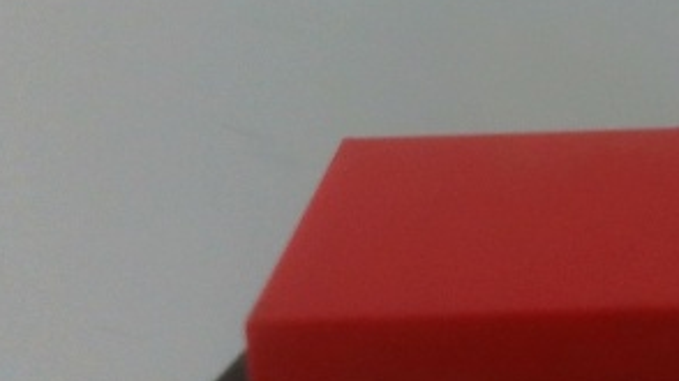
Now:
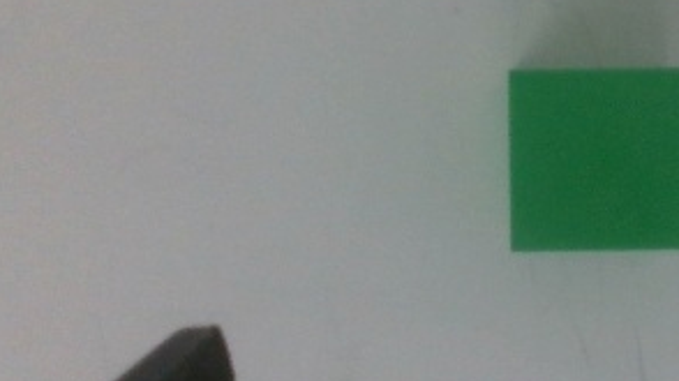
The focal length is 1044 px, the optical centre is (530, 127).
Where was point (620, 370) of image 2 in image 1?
out of view
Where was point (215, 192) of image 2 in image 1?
out of view
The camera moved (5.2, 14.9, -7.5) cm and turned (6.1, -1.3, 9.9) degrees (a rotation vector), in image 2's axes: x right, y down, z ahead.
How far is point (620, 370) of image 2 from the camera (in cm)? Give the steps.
Same point in image 1: out of view, so can't triangulate
Depth ≈ 31.7 cm
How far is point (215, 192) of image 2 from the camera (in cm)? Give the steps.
Same point in image 1: out of view, so can't triangulate
Depth ≈ 31.6 cm
